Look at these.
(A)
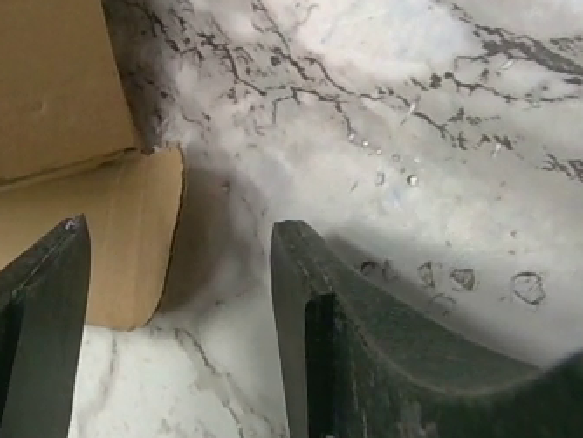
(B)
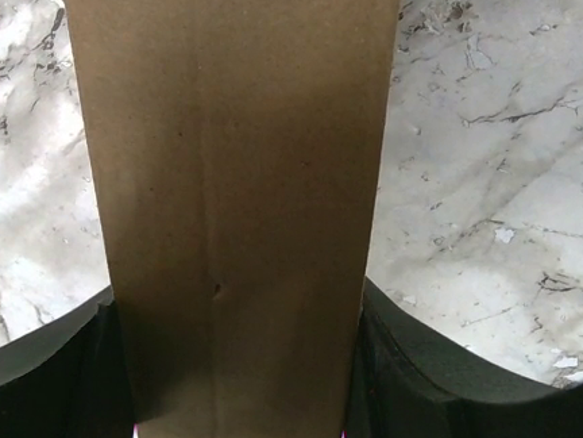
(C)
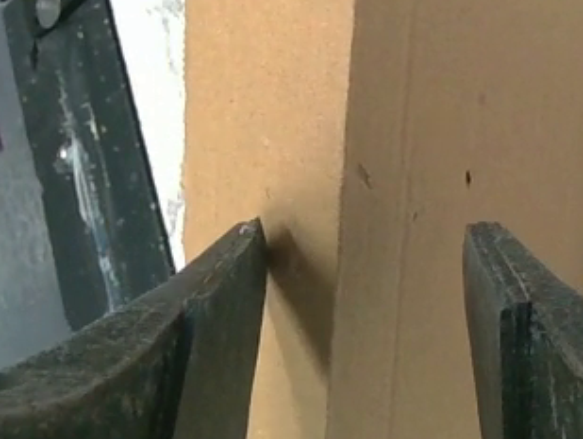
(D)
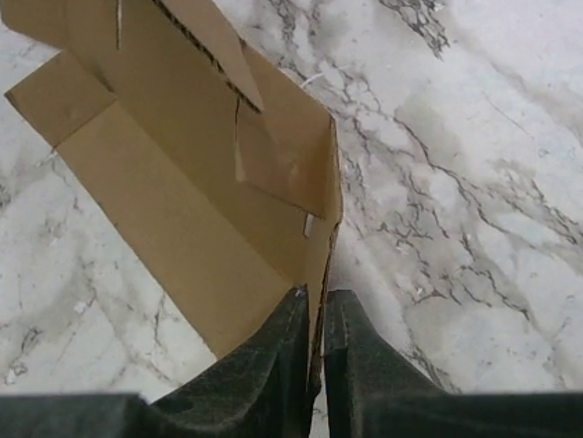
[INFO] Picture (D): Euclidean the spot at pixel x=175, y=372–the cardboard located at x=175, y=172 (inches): 4
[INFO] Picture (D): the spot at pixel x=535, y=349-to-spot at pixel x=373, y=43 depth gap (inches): 4
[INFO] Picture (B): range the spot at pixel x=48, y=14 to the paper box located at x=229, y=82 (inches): 5
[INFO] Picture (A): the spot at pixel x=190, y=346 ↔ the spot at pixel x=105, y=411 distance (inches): 2
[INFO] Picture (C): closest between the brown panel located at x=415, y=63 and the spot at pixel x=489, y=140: brown panel located at x=415, y=63
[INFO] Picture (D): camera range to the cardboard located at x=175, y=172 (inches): 12
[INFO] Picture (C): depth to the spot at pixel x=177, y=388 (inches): 4
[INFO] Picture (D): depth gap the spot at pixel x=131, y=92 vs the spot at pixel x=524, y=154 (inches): 2
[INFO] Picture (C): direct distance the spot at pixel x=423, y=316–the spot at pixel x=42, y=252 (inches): 17
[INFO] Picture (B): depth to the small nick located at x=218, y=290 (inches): 4
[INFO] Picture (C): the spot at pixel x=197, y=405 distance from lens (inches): 4
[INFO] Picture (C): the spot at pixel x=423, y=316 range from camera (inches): 6
